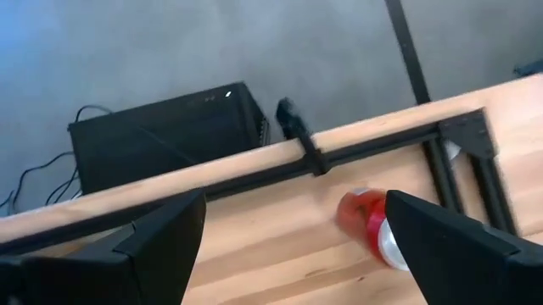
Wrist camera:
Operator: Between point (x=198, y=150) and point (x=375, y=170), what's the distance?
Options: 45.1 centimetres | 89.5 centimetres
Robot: 45.1 centimetres
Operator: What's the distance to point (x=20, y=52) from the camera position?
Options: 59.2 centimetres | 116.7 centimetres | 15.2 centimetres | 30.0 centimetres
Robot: 116.7 centimetres
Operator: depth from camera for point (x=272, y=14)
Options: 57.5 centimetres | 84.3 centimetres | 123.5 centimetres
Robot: 123.5 centimetres
